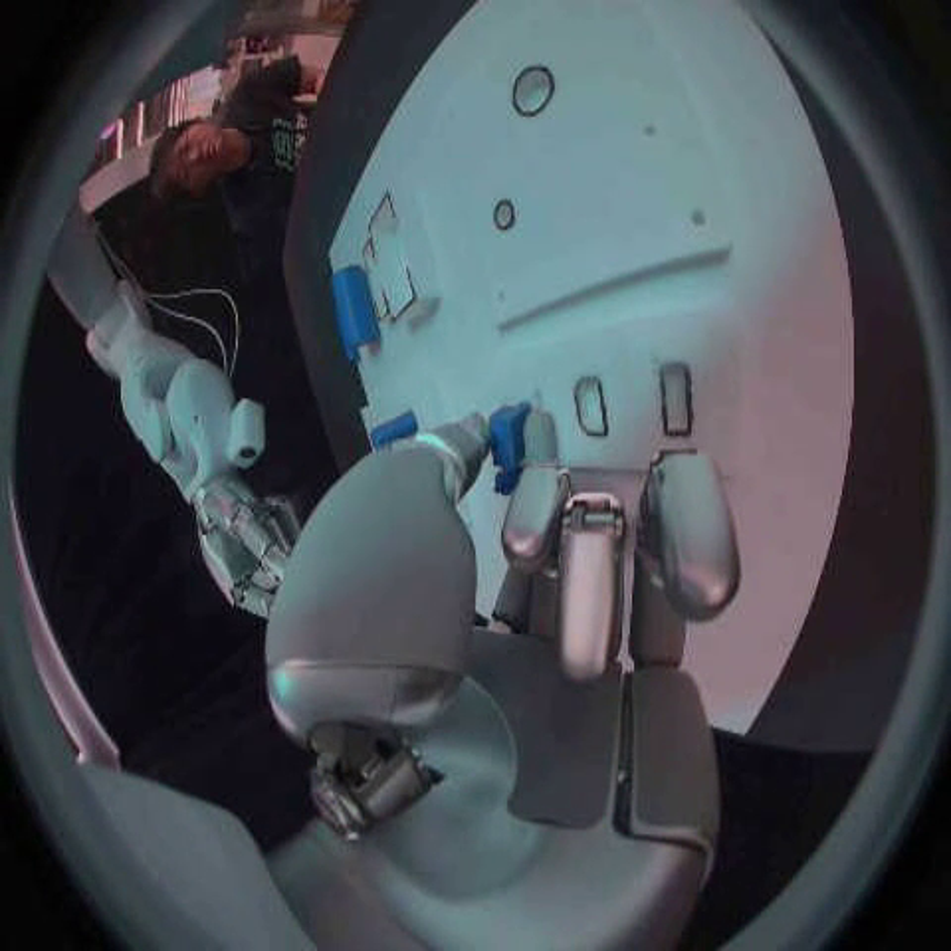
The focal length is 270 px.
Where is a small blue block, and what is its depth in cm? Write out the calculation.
Location: (355, 312)
Opposite edges: (344, 268), (361, 343)
Span in pixels = sqrt((361 - 344)^2 + (343 - 268)^2) = 77 px
Actual span: about 5.9 cm
Distance = focal length * actual span / span in pixels = 270 * 5.9 / 77 = 20.7 cm
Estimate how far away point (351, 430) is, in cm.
36.7
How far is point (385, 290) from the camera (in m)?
0.17
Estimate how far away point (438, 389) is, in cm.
19.2
